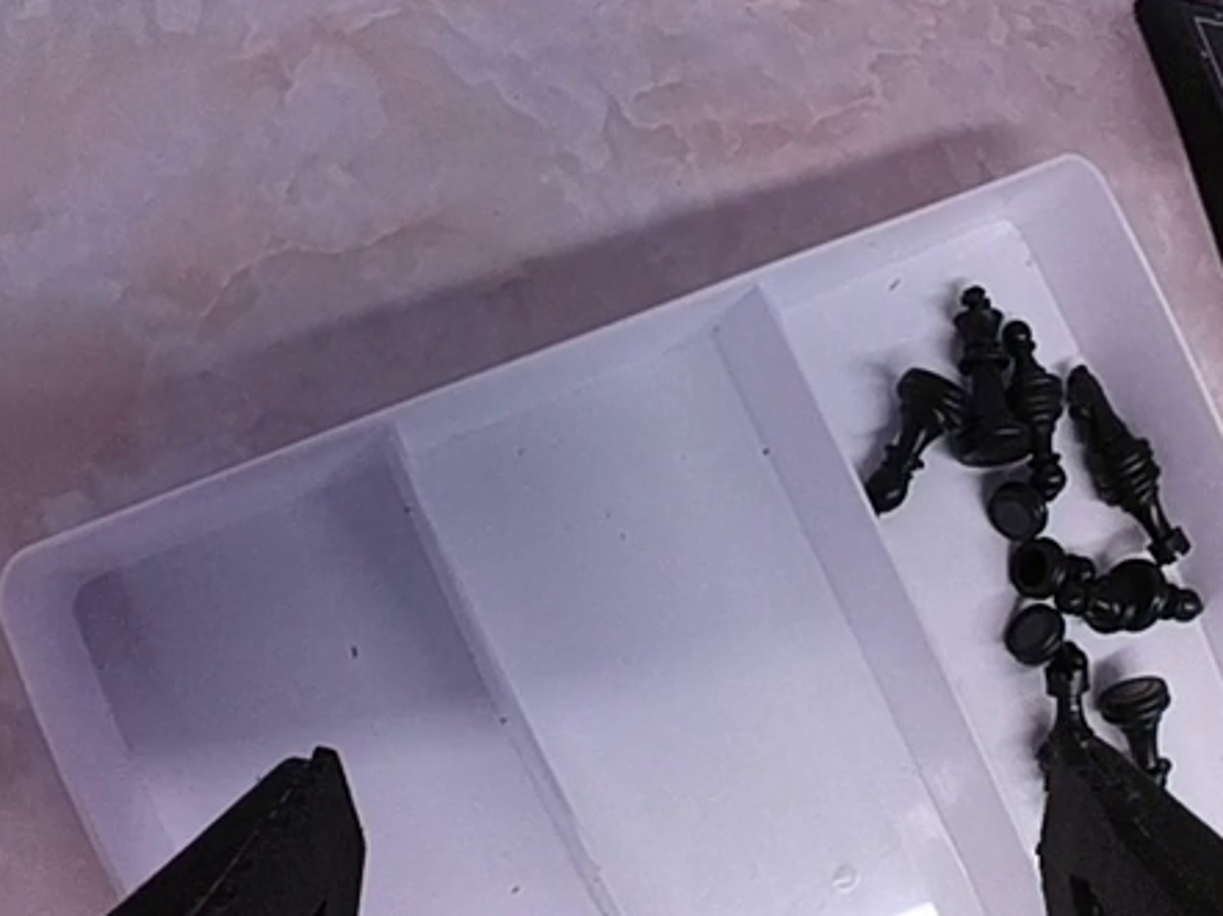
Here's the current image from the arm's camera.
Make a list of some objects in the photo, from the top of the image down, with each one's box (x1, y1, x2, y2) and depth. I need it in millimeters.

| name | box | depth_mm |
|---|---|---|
| black chess piece | [949, 288, 1029, 468] | 229 |
| black chess piece | [1002, 321, 1068, 501] | 235 |
| black chess piece | [1065, 365, 1190, 565] | 240 |
| black chess piece | [863, 368, 966, 515] | 228 |
| black chess piece | [988, 479, 1049, 542] | 228 |
| black chess piece | [1007, 537, 1096, 614] | 230 |
| black chess piece | [1082, 559, 1204, 634] | 228 |
| black chess piece | [1002, 603, 1065, 667] | 221 |
| black chess piece | [1046, 642, 1096, 739] | 218 |
| black chess piece | [1096, 675, 1170, 786] | 218 |

